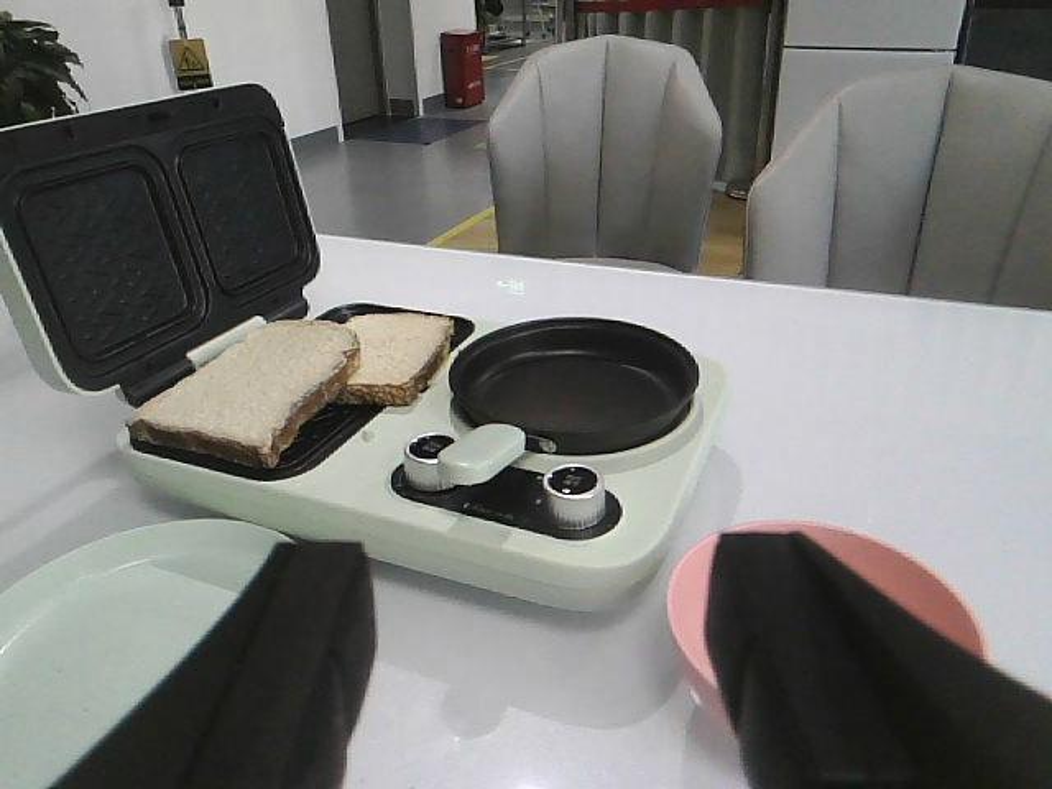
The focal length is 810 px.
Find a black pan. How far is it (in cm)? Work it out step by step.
Location: (589, 385)
Edge pixels: (451, 385), (696, 385)
Size in pixels = 696 − 451 = 245 px
True size ≈ 15.7 cm
Distance = focal length × true size ÷ size in pixels = 810 × 15.7 ÷ 245 = 51.9 cm
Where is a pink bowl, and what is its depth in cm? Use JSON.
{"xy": [899, 576], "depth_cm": 39.2}
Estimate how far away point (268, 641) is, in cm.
8.5
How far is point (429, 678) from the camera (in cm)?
41.0
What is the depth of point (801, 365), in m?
0.703
